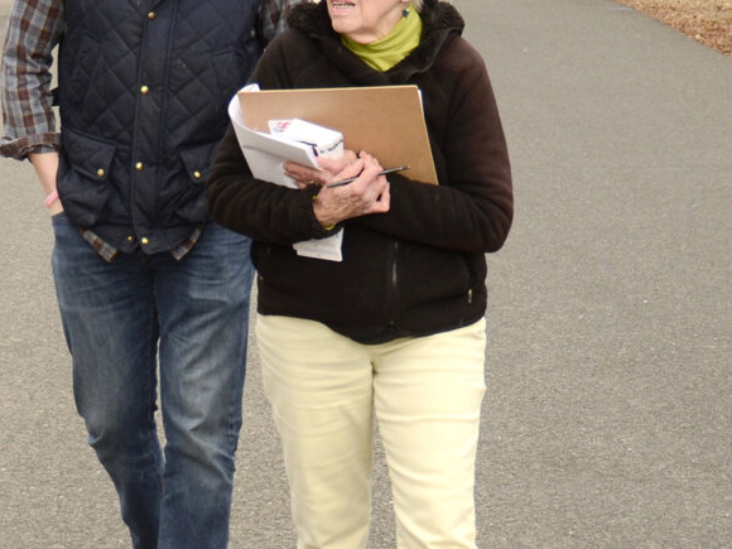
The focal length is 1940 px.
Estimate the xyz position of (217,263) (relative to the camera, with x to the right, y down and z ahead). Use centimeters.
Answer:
(-32, -2, 412)

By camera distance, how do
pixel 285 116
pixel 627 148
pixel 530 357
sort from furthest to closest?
pixel 627 148 → pixel 530 357 → pixel 285 116

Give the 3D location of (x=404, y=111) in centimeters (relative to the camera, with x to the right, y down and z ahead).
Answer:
(7, -30, 357)

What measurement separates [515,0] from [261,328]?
688 inches

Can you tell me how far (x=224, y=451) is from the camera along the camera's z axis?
4147 mm

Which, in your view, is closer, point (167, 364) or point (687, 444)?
point (167, 364)

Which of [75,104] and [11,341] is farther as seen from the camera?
[11,341]

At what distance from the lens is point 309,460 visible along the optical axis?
12.5ft

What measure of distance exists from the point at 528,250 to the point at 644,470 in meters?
3.30

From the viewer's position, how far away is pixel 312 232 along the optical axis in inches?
143

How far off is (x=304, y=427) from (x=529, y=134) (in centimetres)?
871

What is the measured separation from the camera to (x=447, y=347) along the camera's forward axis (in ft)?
12.2

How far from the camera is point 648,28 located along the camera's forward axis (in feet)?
59.8

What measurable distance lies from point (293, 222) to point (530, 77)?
11.5 metres

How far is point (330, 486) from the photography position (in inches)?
151

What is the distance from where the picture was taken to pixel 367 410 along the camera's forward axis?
12.5 ft

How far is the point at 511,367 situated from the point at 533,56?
31.0 ft

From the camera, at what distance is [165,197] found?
13.4 ft

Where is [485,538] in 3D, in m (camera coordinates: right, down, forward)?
(0.32, 0.72, 5.29)

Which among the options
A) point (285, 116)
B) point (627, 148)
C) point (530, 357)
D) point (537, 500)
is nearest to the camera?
point (285, 116)

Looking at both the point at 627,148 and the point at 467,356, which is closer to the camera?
the point at 467,356

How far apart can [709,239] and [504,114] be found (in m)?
3.78

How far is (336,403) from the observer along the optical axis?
378 cm
